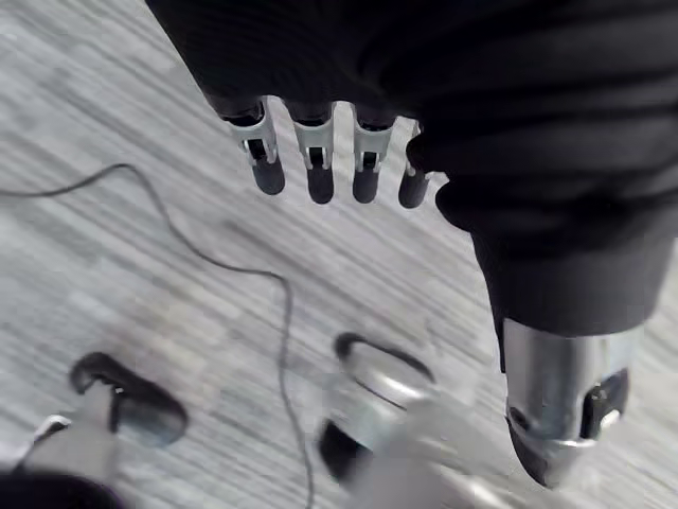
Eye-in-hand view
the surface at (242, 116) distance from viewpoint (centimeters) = 11.8
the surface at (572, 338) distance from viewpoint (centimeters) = 9.6
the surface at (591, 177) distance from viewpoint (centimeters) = 5.8
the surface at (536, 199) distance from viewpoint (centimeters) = 6.4
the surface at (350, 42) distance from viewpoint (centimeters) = 6.3
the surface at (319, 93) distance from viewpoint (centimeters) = 8.6
